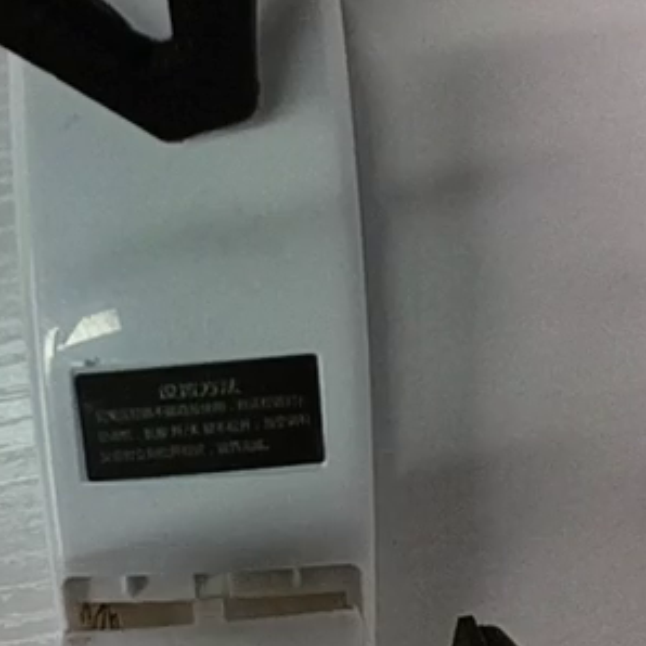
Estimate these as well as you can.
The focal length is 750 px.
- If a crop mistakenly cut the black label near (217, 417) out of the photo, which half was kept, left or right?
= right
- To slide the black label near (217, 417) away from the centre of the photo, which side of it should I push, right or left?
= right
